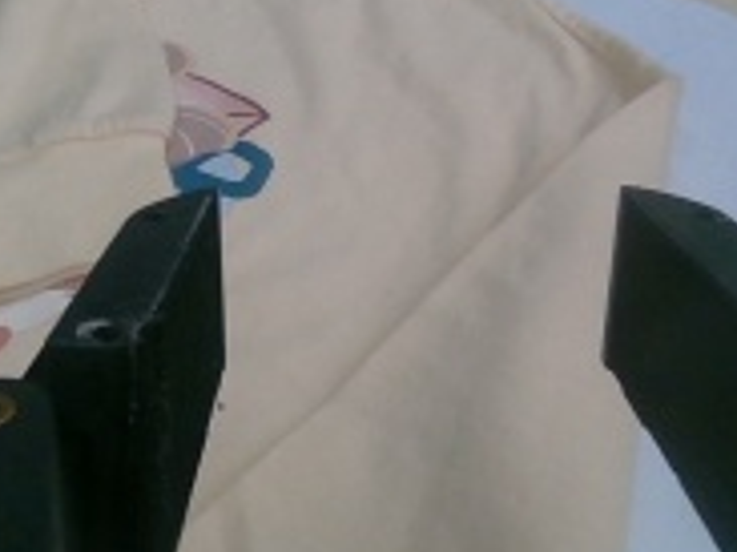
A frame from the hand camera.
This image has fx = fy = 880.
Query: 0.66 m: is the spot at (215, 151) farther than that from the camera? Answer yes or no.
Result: no
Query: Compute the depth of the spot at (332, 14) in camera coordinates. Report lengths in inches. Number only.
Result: 13.5
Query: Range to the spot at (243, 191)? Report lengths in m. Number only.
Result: 0.271
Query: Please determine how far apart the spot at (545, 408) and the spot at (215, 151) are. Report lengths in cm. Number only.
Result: 13.9
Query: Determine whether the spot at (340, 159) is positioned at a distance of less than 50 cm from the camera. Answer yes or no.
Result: yes
